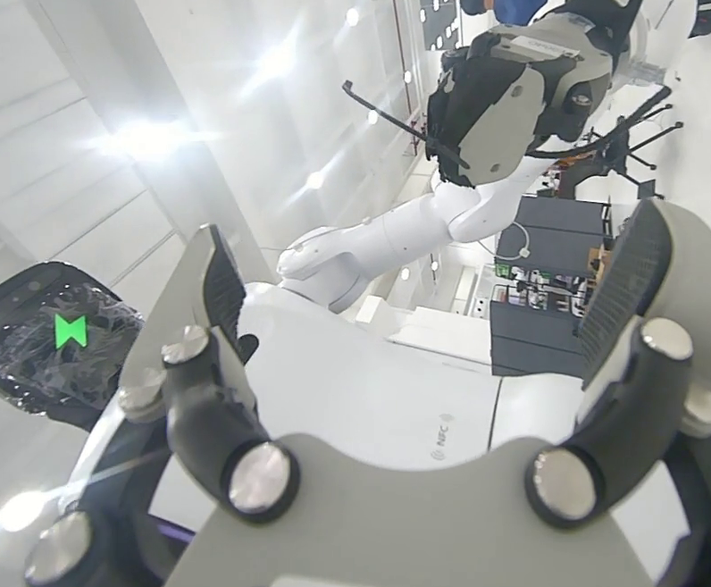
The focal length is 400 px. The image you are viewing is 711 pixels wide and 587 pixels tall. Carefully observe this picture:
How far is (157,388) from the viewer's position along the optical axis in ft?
0.292

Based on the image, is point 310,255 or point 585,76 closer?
point 585,76

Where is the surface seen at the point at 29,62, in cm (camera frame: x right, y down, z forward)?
(-249.8, -181.0, 315.8)

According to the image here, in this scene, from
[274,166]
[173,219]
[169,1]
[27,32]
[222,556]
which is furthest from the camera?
[274,166]

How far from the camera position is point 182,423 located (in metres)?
0.077

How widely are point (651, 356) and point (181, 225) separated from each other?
4922 millimetres

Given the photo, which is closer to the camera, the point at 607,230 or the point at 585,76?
the point at 585,76

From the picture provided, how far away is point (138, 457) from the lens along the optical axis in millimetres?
82

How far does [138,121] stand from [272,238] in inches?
79.37

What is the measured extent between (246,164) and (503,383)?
478.0 centimetres

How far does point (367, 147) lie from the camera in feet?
20.037

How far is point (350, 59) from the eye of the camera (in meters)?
5.273

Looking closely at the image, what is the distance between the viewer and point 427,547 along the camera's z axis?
6.1 cm

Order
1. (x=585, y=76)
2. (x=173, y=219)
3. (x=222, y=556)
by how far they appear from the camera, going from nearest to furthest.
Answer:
(x=222, y=556)
(x=585, y=76)
(x=173, y=219)

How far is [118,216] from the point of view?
4.048m

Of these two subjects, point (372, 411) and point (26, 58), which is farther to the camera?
point (26, 58)

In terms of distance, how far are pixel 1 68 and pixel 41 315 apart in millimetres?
3742

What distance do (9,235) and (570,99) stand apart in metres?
4.415

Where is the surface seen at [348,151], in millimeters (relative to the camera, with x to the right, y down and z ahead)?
(-92, -2171, 5821)

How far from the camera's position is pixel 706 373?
7.0cm

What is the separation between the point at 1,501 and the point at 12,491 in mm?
68

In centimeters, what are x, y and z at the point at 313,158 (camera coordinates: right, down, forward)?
(-56.2, -189.0, 539.4)

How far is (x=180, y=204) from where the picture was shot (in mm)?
4436
